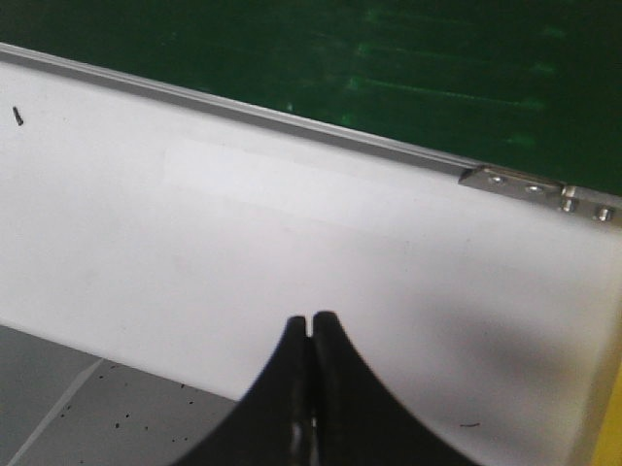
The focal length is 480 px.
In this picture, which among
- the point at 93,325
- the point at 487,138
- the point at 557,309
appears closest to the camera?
the point at 487,138

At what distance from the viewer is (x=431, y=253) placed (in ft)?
0.891

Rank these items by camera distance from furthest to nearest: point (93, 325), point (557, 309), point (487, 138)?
point (93, 325), point (557, 309), point (487, 138)

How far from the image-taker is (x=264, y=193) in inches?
11.20

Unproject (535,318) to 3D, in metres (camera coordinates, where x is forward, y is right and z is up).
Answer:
(0.263, 0.124, -0.053)

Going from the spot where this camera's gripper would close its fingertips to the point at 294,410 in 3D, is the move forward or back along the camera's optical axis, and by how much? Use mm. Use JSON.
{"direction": "back", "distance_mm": 43}

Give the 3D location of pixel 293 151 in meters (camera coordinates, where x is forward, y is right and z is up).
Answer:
(0.282, -0.009, 0.041)

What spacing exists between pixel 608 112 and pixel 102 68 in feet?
0.718

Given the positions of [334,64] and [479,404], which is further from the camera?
[479,404]

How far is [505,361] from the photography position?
0.265 metres

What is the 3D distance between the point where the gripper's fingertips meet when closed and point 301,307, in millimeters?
166

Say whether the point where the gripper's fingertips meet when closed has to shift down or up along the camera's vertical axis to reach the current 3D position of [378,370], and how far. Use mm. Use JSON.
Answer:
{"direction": "down", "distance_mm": 54}

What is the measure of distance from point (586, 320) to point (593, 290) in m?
0.017

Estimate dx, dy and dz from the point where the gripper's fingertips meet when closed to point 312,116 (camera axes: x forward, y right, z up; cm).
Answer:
(9.3, -0.1, 7.8)

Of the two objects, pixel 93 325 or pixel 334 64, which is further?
pixel 93 325

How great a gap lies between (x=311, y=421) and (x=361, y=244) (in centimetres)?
19.4

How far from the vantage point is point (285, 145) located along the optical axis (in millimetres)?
283

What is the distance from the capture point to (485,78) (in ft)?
0.654

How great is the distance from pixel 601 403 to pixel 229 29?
25.9 centimetres

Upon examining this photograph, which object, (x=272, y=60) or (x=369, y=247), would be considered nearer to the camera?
(x=272, y=60)

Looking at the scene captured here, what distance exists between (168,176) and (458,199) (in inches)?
6.75

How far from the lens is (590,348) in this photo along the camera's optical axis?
258 mm

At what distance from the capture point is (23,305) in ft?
1.004

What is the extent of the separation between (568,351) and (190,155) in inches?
9.46

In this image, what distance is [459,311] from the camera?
269 mm

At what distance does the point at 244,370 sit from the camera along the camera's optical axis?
0.939 feet

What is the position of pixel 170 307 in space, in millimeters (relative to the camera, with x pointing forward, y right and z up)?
(292, -84, -52)
